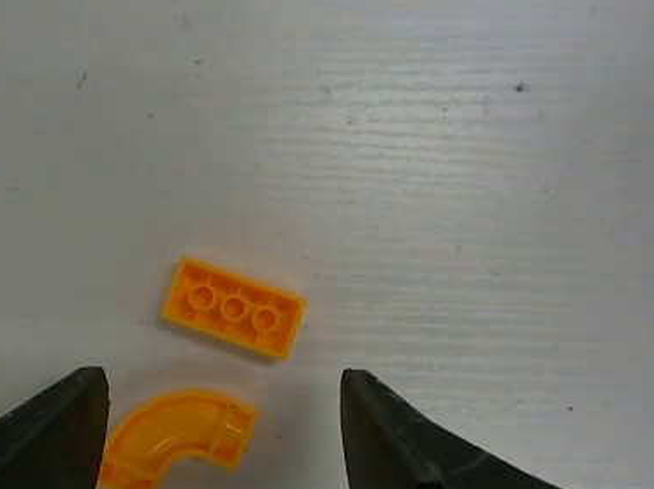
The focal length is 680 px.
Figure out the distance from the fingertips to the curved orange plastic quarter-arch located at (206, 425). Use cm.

2.2 centimeters from the fingertips.

